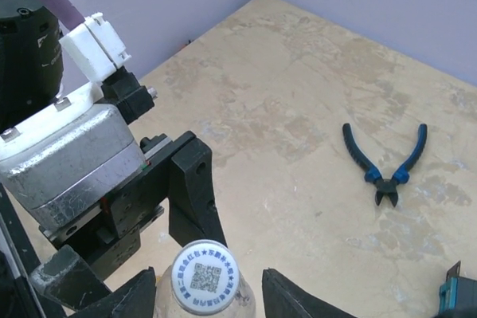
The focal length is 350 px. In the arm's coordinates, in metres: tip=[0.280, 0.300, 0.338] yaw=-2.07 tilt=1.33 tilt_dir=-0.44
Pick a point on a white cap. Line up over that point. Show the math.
White cap: pixel (206, 274)
Spot straight below the gripper: (208, 278)
Gap right in the image: about 0.000 m
Gap up in the image: about 0.001 m
Image right, in the arm's axes = (cos(yaw), sin(yaw)) = (cos(-2.07), sin(-2.07)) = (-0.479, -0.878)
Image up, in the arm's axes = (-sin(yaw), cos(yaw)) = (0.878, -0.479)
Move = gap right * image right + gap up * image up = 0.000 * (-0.479, -0.878) + 0.001 * (0.878, -0.479) = (0.001, 0.000) m
Goal = tip + move = (0.280, 0.300) + (0.001, 0.000) = (0.281, 0.300) m
Distance to move = sqrt(0.001^2 + 0.000^2) = 0.001 m
Lined up to begin with (within 0.02 m)? 0.001 < 0.02, so yes
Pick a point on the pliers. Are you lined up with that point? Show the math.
Pliers: pixel (387, 189)
Spot straight below the gripper: (208, 278)
Gap right in the image: about 0.182 m
Gap up in the image: about 0.212 m
Image right, in the arm's axes = (cos(yaw), sin(yaw)) = (cos(-2.07), sin(-2.07)) = (-0.479, -0.878)
Image up, in the arm's axes = (-sin(yaw), cos(yaw)) = (0.878, -0.479)
Move = gap right * image right + gap up * image up = 0.182 * (-0.479, -0.878) + 0.212 * (0.878, -0.479) = (0.099, -0.261) m
Goal = tip + move = (0.280, 0.300) + (0.099, -0.261) = (0.379, 0.039) m
Distance to move = sqrt(0.099^2 + (-0.261)^2) = 0.279 m
Lined up (within 0.02 m)? 0.279 >= 0.02, so no
